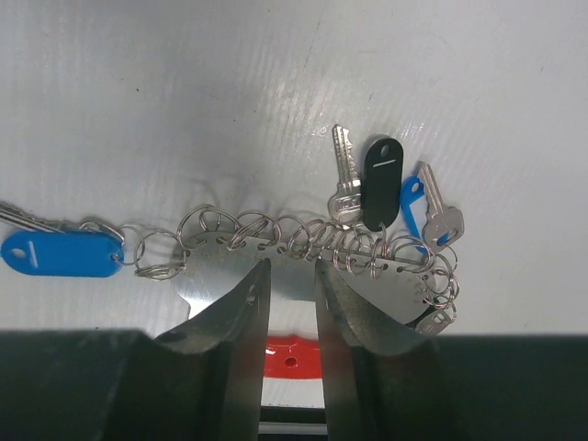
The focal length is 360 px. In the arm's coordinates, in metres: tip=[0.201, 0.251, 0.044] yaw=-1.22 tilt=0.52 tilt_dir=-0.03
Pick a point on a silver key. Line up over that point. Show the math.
Silver key: at (345, 202)
Spot straight below the gripper: (278, 235)
Offset right in the image ≈ 0.034 m
Offset up in the image ≈ 0.014 m
Image right, in the arm's axes = (cos(yaw), sin(yaw)) = (cos(-1.22), sin(-1.22)) = (0.344, -0.939)
Image up, in the arm's axes = (-sin(yaw), cos(yaw)) = (0.939, 0.344)
Move = offset right * image right + offset up * image up = 0.034 * (0.344, -0.939) + 0.014 * (0.939, 0.344) = (0.025, -0.027) m
Goal = tip + move = (0.201, 0.251) + (0.025, -0.027) = (0.226, 0.224) m
Distance to move = sqrt(0.025^2 + (-0.027)^2) = 0.037 m
Already lined up (within 0.02 m)? 0.037 >= 0.02, so no
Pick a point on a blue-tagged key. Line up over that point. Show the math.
Blue-tagged key: at (33, 253)
Spot straight below the gripper: (278, 235)
Offset right in the image ≈ -0.108 m
Offset up in the image ≈ 0.004 m
Image right, in the arm's axes = (cos(yaw), sin(yaw)) = (cos(-1.22), sin(-1.22)) = (0.344, -0.939)
Image up, in the arm's axes = (-sin(yaw), cos(yaw)) = (0.939, 0.344)
Move = offset right * image right + offset up * image up = -0.108 * (0.344, -0.939) + 0.004 * (0.939, 0.344) = (-0.033, 0.103) m
Goal = tip + move = (0.201, 0.251) + (-0.033, 0.103) = (0.168, 0.354) m
Distance to move = sqrt((-0.033)^2 + 0.103^2) = 0.108 m
Already lined up (within 0.02 m)? 0.108 >= 0.02, so no
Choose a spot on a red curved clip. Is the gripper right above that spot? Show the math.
Red curved clip: at (292, 357)
Spot straight below the gripper: (278, 235)
Offset right in the image ≈ 0.006 m
Offset up in the image ≈ -0.080 m
Image right, in the arm's axes = (cos(yaw), sin(yaw)) = (cos(-1.22), sin(-1.22)) = (0.344, -0.939)
Image up, in the arm's axes = (-sin(yaw), cos(yaw)) = (0.939, 0.344)
Move = offset right * image right + offset up * image up = 0.006 * (0.344, -0.939) + (-0.080) * (0.939, 0.344) = (-0.073, -0.033) m
Goal = tip + move = (0.201, 0.251) + (-0.073, -0.033) = (0.128, 0.218) m
Distance to move = sqrt((-0.073)^2 + (-0.033)^2) = 0.080 m
Lined up (within 0.02 m)? 0.080 >= 0.02, so no
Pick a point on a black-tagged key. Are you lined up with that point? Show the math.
Black-tagged key: at (382, 165)
Spot straight below the gripper: (278, 235)
Offset right in the image ≈ 0.050 m
Offset up in the image ≈ 0.033 m
Image right, in the arm's axes = (cos(yaw), sin(yaw)) = (cos(-1.22), sin(-1.22)) = (0.344, -0.939)
Image up, in the arm's axes = (-sin(yaw), cos(yaw)) = (0.939, 0.344)
Move = offset right * image right + offset up * image up = 0.050 * (0.344, -0.939) + 0.033 * (0.939, 0.344) = (0.048, -0.036) m
Goal = tip + move = (0.201, 0.251) + (0.048, -0.036) = (0.249, 0.215) m
Distance to move = sqrt(0.048^2 + (-0.036)^2) = 0.060 m
Lined up (within 0.02 m)? 0.060 >= 0.02, so no
